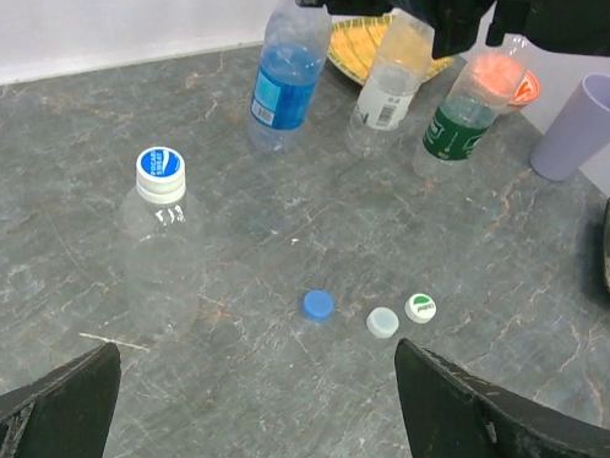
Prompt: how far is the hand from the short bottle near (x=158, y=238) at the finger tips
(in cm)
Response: 20.2 centimetres

